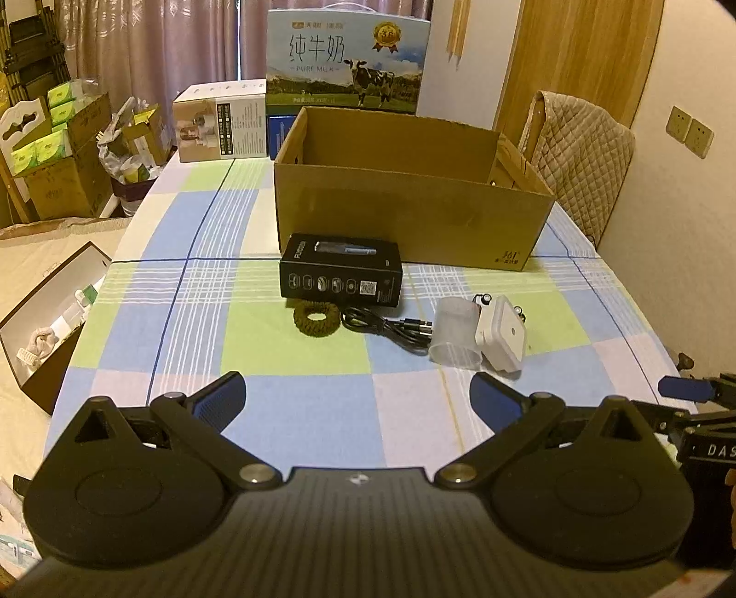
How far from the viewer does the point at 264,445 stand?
0.264m

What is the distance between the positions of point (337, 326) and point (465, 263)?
19.8 cm

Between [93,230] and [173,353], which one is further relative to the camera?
[93,230]

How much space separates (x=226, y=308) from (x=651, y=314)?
1105mm

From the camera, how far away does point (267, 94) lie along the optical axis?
1.689 ft

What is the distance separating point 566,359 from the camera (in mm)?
352

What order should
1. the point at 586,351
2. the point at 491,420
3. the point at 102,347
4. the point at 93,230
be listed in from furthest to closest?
the point at 93,230 > the point at 586,351 > the point at 102,347 > the point at 491,420

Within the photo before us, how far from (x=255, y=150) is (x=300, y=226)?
12.19 inches

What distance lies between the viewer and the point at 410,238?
41.2 cm

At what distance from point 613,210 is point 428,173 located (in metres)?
0.812

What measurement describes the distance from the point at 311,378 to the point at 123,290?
0.273 meters

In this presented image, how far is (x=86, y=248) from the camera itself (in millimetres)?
634

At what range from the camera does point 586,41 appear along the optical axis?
57.1cm

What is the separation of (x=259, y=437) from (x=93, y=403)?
0.218 metres

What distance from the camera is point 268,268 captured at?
41.5 cm

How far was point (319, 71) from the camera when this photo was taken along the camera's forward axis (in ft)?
1.627

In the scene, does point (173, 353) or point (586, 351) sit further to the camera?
point (586, 351)

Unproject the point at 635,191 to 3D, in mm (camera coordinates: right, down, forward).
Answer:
(873, -319, 787)

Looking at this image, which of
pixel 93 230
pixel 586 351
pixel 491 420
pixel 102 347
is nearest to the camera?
pixel 491 420

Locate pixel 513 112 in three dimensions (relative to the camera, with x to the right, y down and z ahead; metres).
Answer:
(0.403, -0.470, 0.748)

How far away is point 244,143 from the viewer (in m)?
0.587

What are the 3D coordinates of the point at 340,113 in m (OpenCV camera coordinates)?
(-0.030, -0.280, 0.487)

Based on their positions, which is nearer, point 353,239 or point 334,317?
point 334,317
